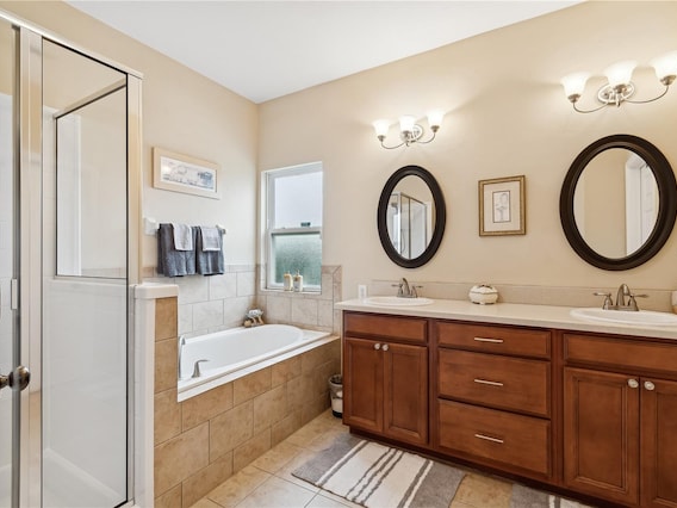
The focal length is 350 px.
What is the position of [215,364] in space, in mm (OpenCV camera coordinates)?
(-1005, 900, 2851)

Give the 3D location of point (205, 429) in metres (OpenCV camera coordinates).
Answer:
(-0.68, 0.90, 1.79)

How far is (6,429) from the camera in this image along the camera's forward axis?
142 cm

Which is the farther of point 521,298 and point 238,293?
point 238,293

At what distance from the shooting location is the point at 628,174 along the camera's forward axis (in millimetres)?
2024

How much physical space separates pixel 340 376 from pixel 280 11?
2.67 metres

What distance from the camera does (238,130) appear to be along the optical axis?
131 inches

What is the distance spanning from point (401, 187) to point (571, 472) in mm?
2013

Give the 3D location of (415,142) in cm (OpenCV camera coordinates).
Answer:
(60, -86, 270)

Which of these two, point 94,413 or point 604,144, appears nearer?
point 94,413

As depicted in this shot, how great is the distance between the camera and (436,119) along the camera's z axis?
2528 millimetres

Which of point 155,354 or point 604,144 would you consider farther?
point 604,144

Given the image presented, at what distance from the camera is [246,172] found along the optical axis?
3.40m

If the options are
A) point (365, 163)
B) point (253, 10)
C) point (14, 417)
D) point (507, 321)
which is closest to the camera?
point (14, 417)

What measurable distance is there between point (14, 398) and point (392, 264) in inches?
89.5

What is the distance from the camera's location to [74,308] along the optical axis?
1679mm

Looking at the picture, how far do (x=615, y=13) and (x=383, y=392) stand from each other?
268cm

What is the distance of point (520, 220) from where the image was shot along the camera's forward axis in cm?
231

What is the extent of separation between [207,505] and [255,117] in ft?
10.4

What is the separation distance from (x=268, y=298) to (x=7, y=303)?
82.0 inches

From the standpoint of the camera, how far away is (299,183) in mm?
3380

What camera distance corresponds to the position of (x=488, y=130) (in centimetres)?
243

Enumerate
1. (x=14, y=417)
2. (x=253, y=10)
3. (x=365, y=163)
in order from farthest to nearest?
(x=365, y=163) → (x=253, y=10) → (x=14, y=417)
